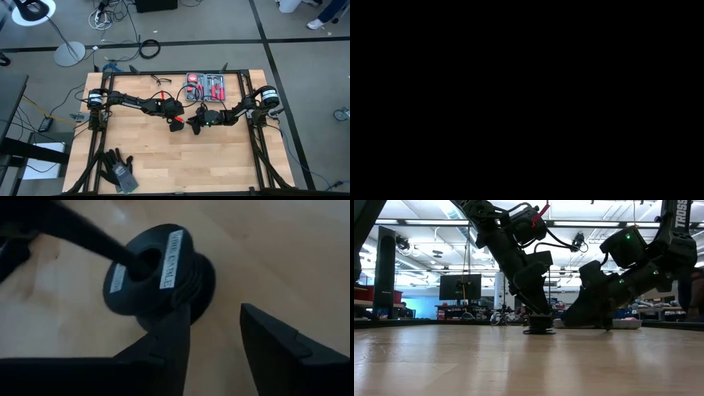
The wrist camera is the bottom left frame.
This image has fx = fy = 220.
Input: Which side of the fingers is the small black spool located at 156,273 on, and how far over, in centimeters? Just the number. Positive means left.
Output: 3.1
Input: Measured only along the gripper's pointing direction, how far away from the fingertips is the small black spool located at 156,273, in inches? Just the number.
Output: 0.7
